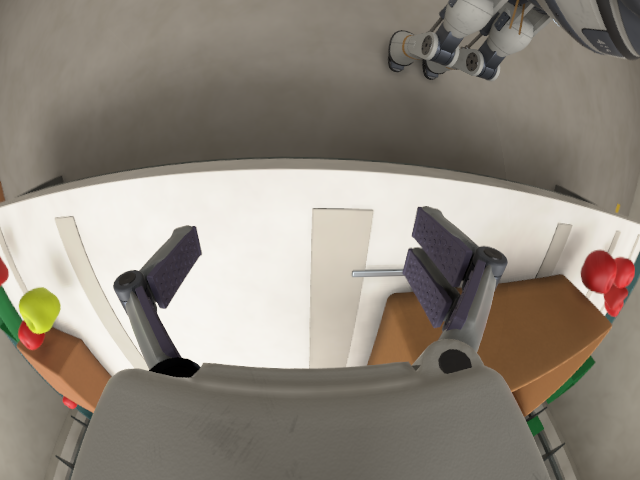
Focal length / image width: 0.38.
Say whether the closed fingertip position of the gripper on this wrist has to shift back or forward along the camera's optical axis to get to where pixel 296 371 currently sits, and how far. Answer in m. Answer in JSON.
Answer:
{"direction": "back", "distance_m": 0.088}

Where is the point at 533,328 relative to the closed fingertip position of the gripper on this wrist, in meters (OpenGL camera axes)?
(0.368, -0.149, -0.145)

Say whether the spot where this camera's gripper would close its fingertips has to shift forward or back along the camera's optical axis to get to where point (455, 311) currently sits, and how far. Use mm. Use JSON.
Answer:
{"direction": "back", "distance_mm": 72}

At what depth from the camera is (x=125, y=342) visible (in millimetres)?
431

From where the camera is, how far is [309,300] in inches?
14.82

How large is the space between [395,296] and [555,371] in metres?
0.597

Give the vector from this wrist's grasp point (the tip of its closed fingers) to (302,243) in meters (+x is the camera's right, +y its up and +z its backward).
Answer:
(-0.015, -0.004, -0.197)

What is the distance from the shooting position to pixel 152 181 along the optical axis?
26.9 centimetres

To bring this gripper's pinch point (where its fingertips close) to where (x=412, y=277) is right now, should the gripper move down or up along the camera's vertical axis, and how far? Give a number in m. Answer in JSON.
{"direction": "down", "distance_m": 0.021}

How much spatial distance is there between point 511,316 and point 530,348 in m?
0.074

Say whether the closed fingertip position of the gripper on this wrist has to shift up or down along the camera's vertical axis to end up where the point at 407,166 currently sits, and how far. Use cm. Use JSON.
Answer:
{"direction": "up", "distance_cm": 11.4}

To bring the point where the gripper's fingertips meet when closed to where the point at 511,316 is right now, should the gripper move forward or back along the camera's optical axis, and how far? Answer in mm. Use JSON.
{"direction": "forward", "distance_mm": 177}

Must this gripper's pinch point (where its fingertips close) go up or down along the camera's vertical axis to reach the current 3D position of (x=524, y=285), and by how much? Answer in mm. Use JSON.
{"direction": "down", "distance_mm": 97}

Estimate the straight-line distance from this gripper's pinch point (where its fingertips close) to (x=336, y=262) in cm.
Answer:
21.5

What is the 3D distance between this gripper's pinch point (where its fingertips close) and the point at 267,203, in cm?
18.3

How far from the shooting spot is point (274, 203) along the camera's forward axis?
298 millimetres

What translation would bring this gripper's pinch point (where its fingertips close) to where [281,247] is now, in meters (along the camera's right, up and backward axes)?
(-0.044, -0.010, -0.198)

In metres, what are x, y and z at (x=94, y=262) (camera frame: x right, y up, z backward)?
(-0.437, -0.044, -0.323)

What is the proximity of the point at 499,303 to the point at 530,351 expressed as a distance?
0.115 metres

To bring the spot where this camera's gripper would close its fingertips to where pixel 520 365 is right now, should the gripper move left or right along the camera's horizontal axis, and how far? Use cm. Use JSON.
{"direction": "right", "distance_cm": 28.7}
